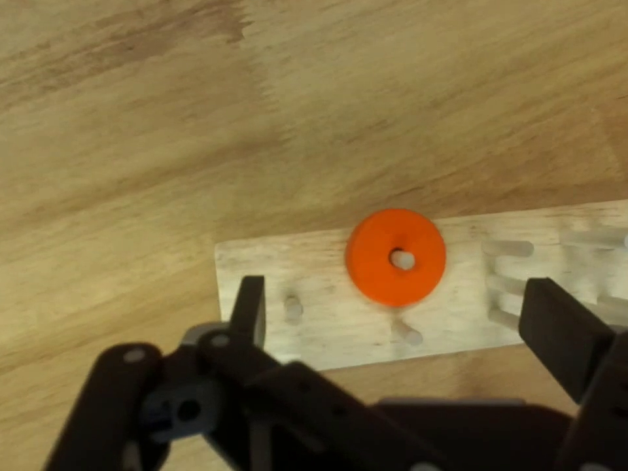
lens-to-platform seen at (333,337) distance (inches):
7.7
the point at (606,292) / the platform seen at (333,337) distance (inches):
4.6
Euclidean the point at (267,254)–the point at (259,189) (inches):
1.0
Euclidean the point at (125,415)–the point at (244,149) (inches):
4.9
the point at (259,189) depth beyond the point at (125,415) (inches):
4.1
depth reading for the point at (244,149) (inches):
7.5
